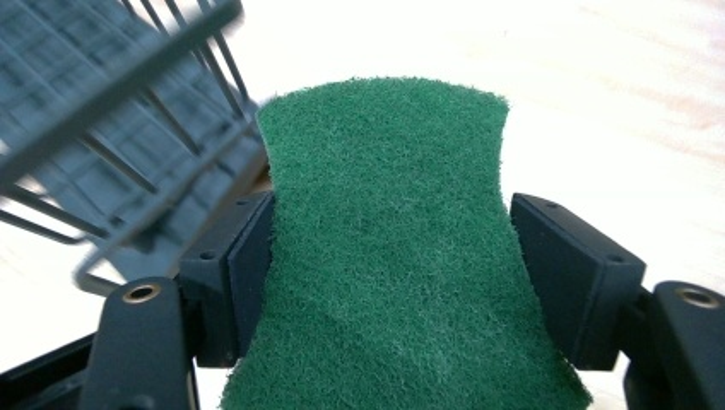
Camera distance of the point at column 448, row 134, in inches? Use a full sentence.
The range from the camera to the point at column 448, row 134 is 3.8 inches.

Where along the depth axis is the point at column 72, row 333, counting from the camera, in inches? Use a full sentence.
Looking through the camera, the point at column 72, row 333 is about 6.4 inches away.

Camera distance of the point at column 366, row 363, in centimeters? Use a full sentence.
The distance between the lens and the point at column 366, row 363 is 7.5 centimeters.

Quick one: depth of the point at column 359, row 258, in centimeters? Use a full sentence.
Seen from the camera, the point at column 359, row 258 lies at a depth of 8.4 centimeters.

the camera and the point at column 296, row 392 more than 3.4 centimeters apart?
yes

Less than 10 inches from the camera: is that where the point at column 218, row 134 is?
yes

